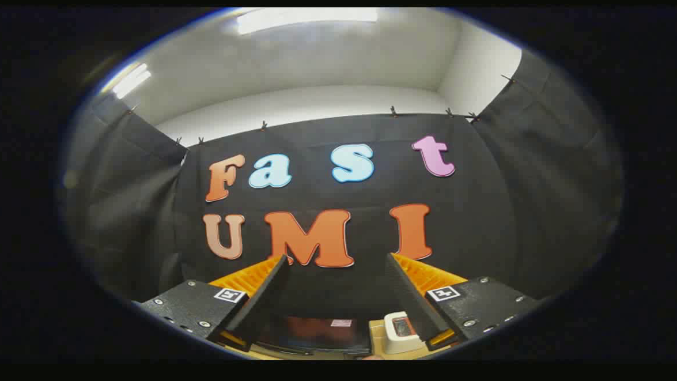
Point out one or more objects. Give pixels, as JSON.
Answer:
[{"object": "pale wooden table", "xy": [377, 336]}, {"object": "toaster oven", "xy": [317, 334]}, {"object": "little screen", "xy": [400, 331]}]

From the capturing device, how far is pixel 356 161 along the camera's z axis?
2.847ft

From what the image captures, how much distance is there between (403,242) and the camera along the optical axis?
70.0 cm

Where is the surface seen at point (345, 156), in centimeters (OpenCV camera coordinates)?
(3.6, -18.6, 88.4)

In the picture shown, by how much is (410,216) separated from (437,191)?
19.4cm

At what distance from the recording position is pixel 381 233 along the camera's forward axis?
72.5 centimetres

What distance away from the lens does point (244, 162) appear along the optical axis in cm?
96.5

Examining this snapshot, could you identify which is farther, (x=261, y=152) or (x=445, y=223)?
(x=261, y=152)

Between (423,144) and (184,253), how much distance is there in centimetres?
156.5

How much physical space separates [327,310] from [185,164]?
1.411m

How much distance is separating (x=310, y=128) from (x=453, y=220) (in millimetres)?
901

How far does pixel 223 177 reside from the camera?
94.4 cm

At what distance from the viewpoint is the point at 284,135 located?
99.9 cm

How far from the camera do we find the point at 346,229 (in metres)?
0.746

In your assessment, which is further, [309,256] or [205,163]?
[205,163]

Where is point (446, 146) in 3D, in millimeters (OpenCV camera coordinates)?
(575, -269, 868)

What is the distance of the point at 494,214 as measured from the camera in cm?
68.7
